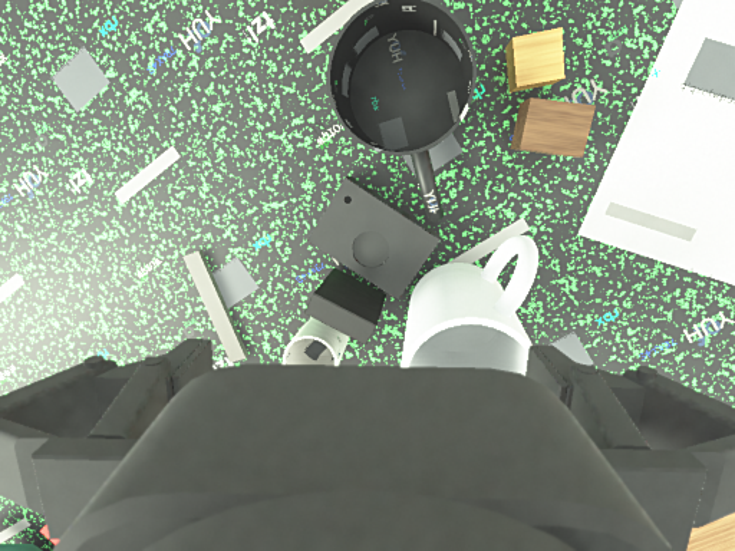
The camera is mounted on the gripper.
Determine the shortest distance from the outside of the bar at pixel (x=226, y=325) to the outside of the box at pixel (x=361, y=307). 8 centimetres.
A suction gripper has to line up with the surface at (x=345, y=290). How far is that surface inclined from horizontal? 90°.
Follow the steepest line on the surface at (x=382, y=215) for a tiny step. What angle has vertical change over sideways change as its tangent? 0°.
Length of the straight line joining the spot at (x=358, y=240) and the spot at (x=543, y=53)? 15 centimetres.
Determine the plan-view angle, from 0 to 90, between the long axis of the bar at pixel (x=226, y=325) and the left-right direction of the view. 70°.
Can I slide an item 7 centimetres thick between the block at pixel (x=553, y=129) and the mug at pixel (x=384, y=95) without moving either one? No.
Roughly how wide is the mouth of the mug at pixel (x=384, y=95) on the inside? 7 centimetres.
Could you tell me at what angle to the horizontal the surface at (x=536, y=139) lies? 0°.
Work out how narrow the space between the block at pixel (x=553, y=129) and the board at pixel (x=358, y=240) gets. 7 centimetres.
